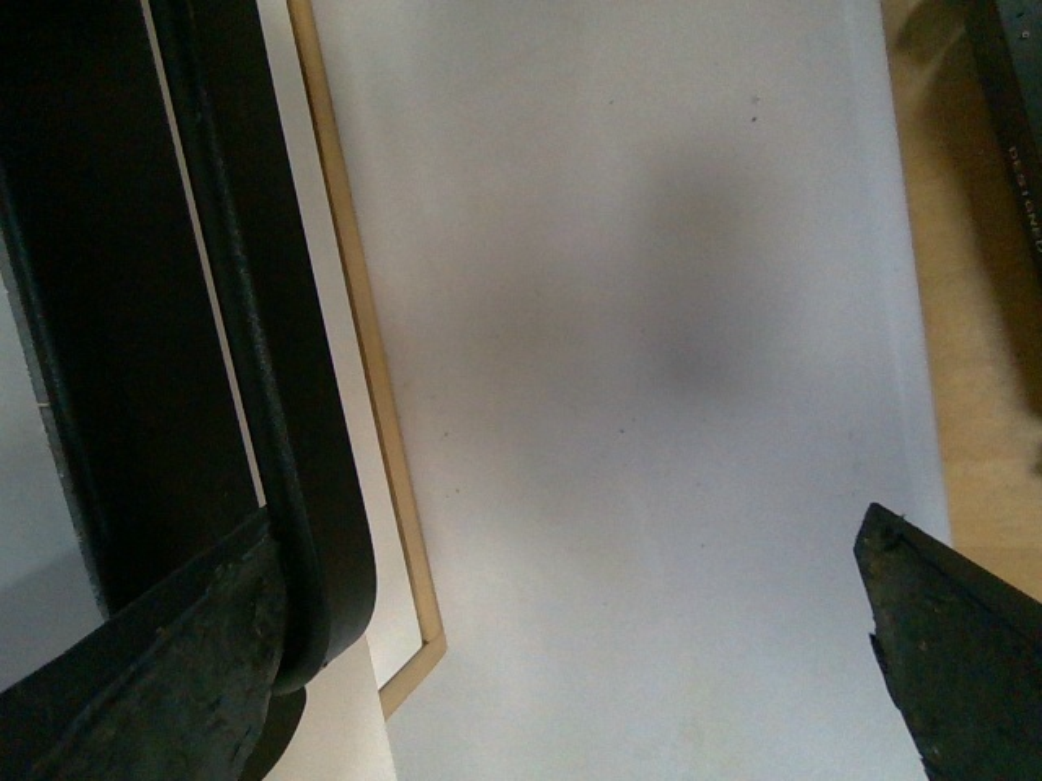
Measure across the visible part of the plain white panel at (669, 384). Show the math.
True span ≈ 21.0 cm
Edges: (399, 413), (925, 358)
Apparent span = √((925 − 399)² + (413 − 358)²) = 529 px
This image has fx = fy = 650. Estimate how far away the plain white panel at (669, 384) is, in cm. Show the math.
Distance from the camera = focal length × true span ÷ apparent span = 650 × 21.0 ÷ 529 = 25.8 cm
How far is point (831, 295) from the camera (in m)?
0.23
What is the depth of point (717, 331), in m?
0.24
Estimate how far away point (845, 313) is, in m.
0.23
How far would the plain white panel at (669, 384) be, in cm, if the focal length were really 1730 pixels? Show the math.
Distance from the camera = focal length × true span ÷ apparent span = 1730 × 21.0 ÷ 529 = 68.7 cm
